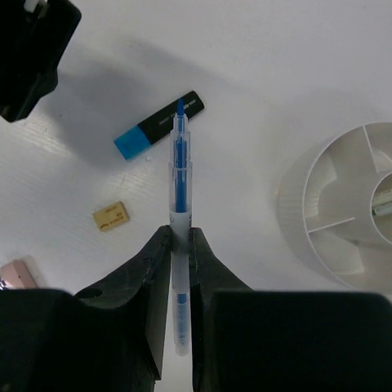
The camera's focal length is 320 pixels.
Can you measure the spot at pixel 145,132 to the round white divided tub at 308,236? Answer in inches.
7.6
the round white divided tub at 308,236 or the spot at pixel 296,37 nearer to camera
round white divided tub at 308,236
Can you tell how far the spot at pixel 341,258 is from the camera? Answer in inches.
13.1
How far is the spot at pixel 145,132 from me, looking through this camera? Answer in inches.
13.3
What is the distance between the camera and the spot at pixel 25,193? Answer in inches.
13.6
